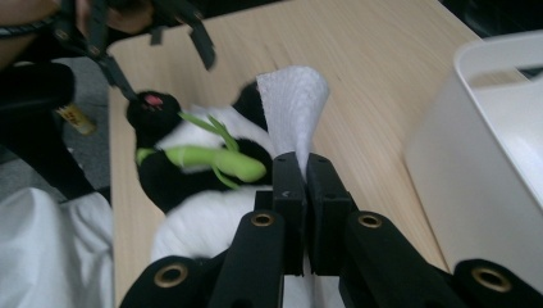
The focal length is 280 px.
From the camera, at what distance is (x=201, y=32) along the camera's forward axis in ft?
0.835

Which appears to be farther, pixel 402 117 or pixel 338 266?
pixel 402 117

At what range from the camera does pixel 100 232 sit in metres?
0.395

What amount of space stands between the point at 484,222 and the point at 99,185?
3.911 ft

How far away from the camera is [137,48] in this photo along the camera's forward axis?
0.481 m

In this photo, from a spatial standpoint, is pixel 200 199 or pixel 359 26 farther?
pixel 359 26

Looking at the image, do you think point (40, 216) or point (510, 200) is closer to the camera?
point (510, 200)

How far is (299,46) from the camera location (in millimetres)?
464

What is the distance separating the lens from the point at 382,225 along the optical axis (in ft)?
0.221

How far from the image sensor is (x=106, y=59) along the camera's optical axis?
222 millimetres

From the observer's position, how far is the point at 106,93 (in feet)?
4.314

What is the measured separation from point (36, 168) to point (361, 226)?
61.7 centimetres

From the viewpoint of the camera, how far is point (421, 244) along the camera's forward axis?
0.965 ft

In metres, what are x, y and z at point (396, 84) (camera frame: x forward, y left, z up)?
(0.412, -0.186, 0.104)

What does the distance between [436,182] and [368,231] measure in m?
0.251

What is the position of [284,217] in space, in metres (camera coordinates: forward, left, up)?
(0.076, -0.004, -0.017)

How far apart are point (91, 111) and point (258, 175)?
135.2 cm
